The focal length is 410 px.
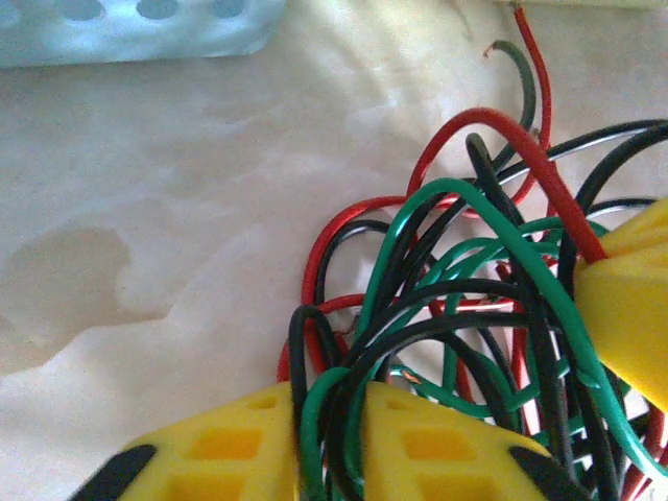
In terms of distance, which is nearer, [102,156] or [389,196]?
[102,156]

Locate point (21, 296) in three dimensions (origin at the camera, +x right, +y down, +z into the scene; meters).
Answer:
(-0.066, 0.009, 0.088)

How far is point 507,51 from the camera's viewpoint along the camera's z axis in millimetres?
156

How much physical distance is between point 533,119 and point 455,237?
62mm

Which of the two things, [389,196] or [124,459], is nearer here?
[124,459]

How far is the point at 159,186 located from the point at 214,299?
0.103 feet

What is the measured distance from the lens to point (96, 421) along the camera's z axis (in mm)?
90

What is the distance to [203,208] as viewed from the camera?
0.346ft

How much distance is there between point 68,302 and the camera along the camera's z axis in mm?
91

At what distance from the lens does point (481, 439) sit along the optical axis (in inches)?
2.61

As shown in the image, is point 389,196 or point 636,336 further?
point 389,196

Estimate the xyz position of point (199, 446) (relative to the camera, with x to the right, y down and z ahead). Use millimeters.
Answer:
(-21, 32, 68)

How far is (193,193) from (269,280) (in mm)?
30

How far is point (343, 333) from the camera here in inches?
4.44

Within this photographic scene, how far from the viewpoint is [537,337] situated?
7.1 centimetres

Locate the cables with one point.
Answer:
(449, 303)

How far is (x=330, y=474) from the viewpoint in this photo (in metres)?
0.08
